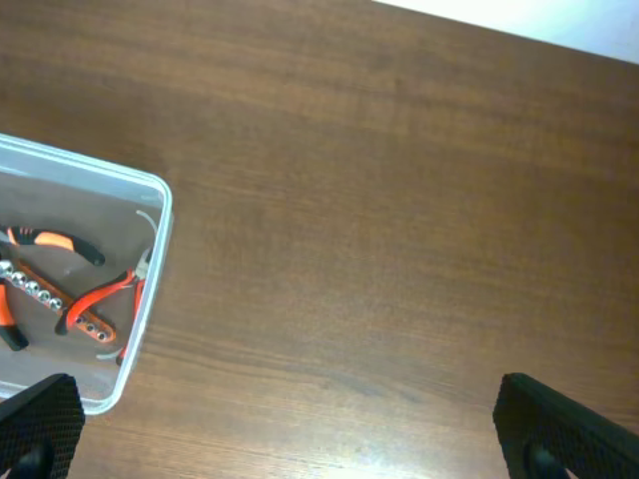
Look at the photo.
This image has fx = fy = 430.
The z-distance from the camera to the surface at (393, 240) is 0.46 m.
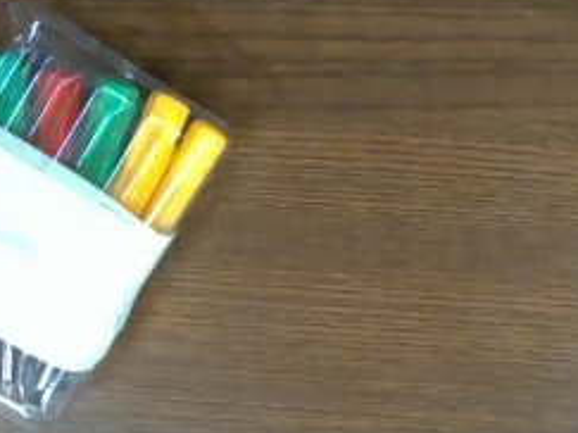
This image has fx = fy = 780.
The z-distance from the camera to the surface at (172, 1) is 0.25 m.
